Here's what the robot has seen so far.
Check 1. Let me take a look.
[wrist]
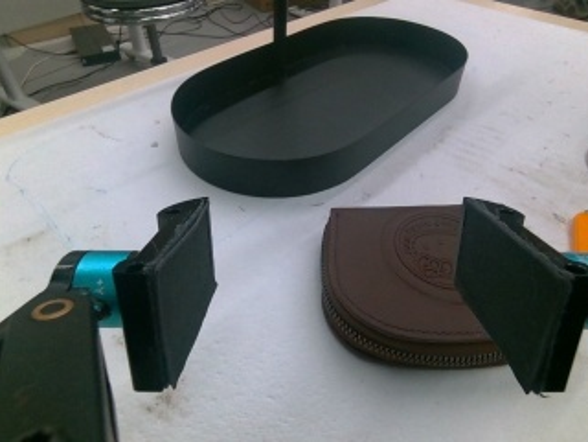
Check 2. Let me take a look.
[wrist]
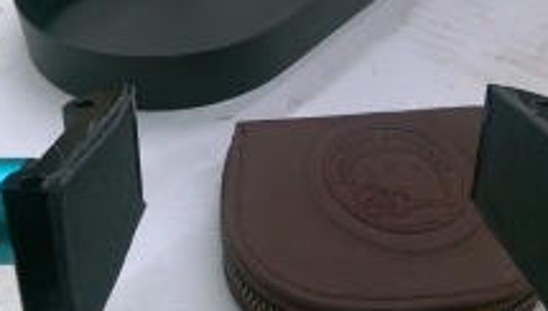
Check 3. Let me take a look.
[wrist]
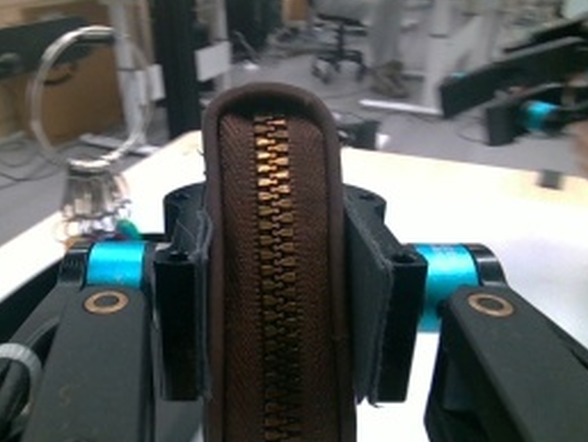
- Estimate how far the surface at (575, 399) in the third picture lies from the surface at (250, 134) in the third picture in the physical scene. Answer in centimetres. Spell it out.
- six centimetres
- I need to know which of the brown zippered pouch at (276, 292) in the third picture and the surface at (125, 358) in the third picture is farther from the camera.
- the brown zippered pouch at (276, 292) in the third picture
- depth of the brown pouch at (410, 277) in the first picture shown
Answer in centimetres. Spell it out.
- eighteen centimetres
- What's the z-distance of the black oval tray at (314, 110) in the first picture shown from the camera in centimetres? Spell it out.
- thirty-four centimetres
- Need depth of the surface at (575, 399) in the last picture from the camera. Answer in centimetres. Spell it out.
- six centimetres
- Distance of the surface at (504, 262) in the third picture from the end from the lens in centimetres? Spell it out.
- nine centimetres
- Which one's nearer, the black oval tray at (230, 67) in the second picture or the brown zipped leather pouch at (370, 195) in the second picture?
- the brown zipped leather pouch
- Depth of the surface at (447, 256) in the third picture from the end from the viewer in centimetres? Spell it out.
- nineteen centimetres
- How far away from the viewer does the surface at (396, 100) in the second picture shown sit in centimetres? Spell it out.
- twenty-six centimetres
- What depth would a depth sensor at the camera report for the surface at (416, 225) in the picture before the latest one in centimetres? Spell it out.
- seventeen centimetres
